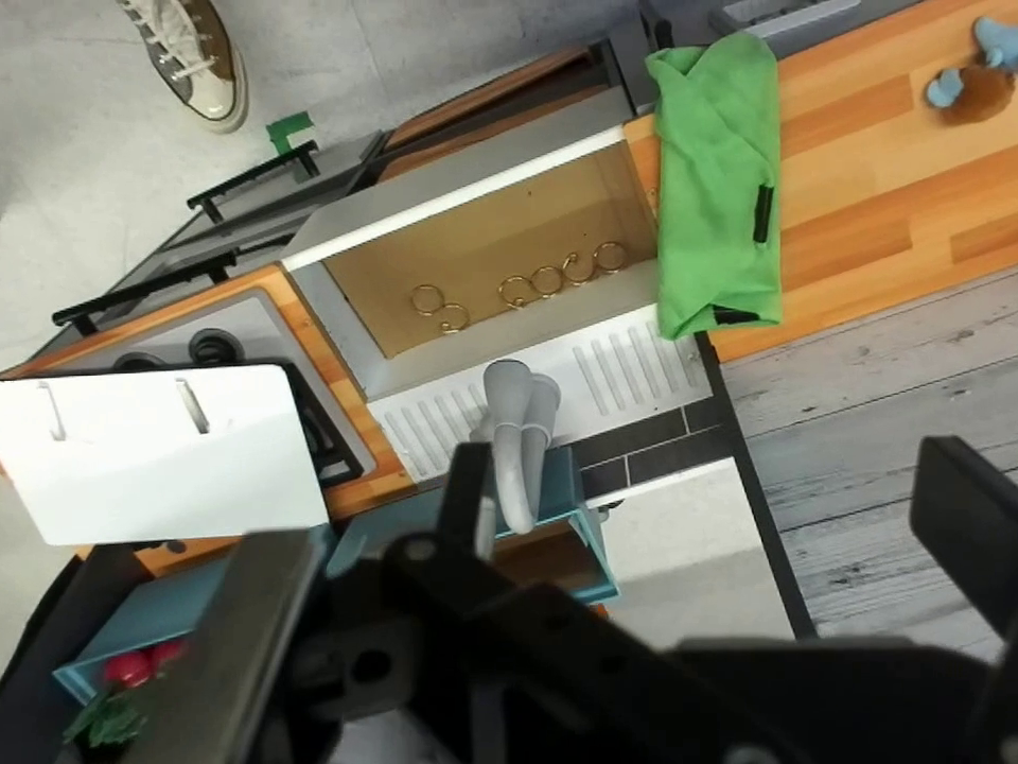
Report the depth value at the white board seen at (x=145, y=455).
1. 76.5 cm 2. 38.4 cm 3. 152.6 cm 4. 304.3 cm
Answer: 1. 76.5 cm
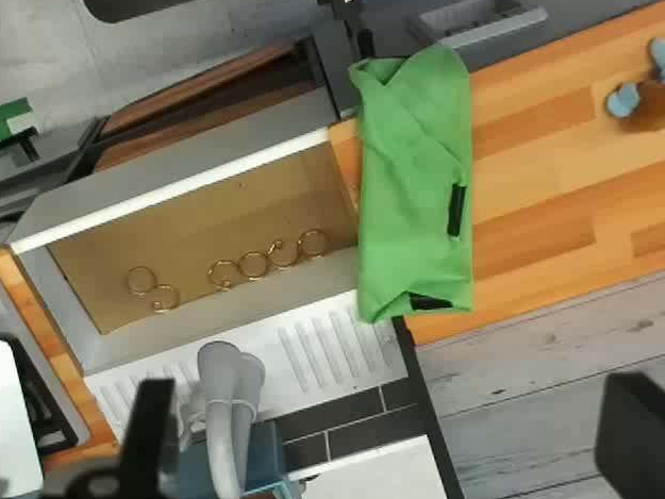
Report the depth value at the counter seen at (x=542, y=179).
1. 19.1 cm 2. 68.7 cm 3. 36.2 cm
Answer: 2. 68.7 cm
